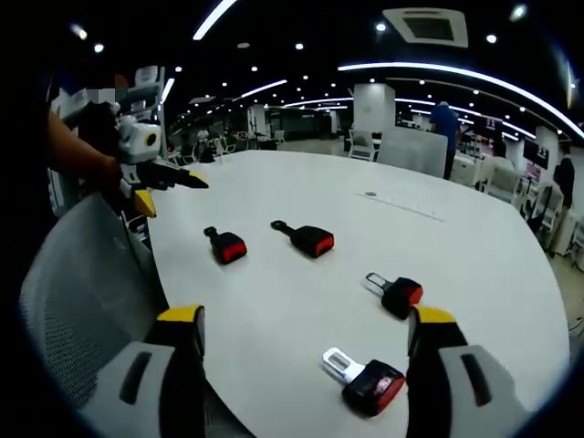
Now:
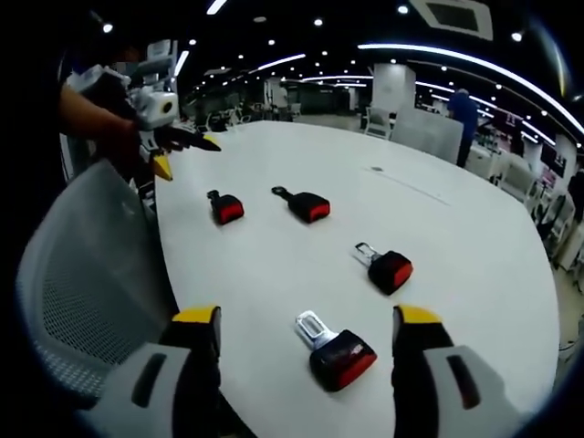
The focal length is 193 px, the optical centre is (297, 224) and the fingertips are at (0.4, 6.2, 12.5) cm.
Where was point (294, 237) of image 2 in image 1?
[301, 273]
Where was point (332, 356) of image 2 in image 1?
[365, 386]
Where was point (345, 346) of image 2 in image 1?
[376, 375]
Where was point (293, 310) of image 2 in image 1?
[315, 349]
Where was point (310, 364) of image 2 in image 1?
[343, 397]
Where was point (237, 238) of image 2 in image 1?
[243, 278]
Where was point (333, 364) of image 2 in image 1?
[367, 393]
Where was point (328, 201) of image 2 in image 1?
[331, 233]
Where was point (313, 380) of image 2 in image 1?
[348, 411]
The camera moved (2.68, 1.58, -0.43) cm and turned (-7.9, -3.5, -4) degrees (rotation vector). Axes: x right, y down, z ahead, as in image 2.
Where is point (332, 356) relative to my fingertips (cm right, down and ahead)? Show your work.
Match in image 1: (365, 386)
Lens distortion: too large to triangulate
Depth by eye ≈ 13.2 cm
Right of the camera ≈ 2.9 cm
Down from the camera ≈ 11.0 cm
From the fingertips = (right, down, depth) − fingertips = (2.9, 11.0, 13.2) − (0.4, 6.2, 12.5) = (2.5, 4.8, 0.7) cm
Between the fingers? no
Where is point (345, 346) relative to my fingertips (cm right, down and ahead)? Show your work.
Match in image 1: (376, 375)
Lens distortion: too large to triangulate
Depth by eye ≈ 13.9 cm
Right of the camera ≈ 4.1 cm
Down from the camera ≈ 10.5 cm
From the fingertips = (right, down, depth) − fingertips = (4.1, 10.5, 13.9) − (0.4, 6.2, 12.5) = (3.7, 4.3, 1.4) cm
Between the fingers? no
